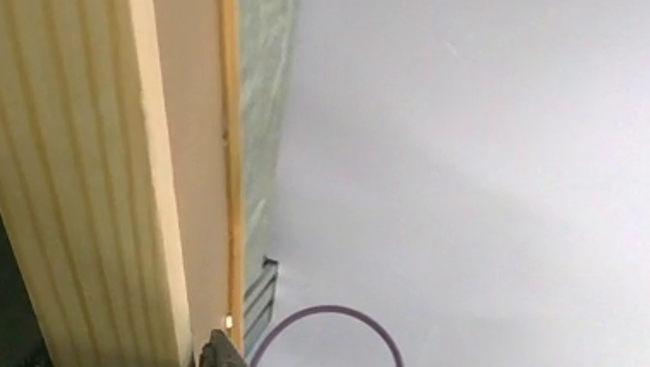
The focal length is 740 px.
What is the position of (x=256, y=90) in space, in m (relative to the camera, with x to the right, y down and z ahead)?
(-0.056, -0.072, 0.590)

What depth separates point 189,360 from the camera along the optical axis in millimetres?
115

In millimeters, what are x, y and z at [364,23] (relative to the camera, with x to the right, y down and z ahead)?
(32, -148, 729)

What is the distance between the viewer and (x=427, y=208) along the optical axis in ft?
2.468

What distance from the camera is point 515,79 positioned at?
2.342 ft

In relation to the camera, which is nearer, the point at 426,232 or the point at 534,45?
the point at 534,45

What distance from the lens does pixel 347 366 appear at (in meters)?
0.805

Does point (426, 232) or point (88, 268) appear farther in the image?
point (426, 232)

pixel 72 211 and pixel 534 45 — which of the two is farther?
pixel 534 45

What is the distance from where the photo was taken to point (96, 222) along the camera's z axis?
94 mm

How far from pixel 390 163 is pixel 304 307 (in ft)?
0.591

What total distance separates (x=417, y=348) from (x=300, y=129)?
0.838 feet

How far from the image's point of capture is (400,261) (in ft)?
2.522

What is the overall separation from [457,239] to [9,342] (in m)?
0.536

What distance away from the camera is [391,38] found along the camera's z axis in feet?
2.383

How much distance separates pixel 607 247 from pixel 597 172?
70 millimetres

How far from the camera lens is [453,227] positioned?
29.59 inches
